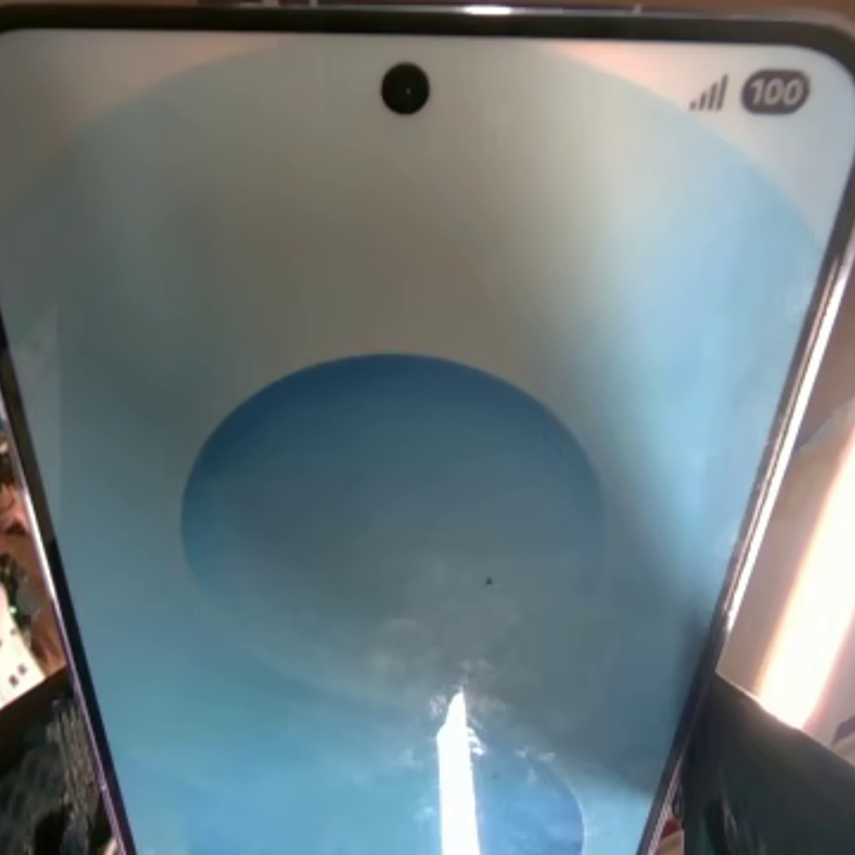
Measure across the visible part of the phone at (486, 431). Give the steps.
Real span ≈ 7.0 cm
Opposite edges: (13, 431), (789, 431)
Span in the image = 789 - 13 = 776 px
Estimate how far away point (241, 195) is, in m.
0.060
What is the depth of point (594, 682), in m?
0.081
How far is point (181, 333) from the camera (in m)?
0.066
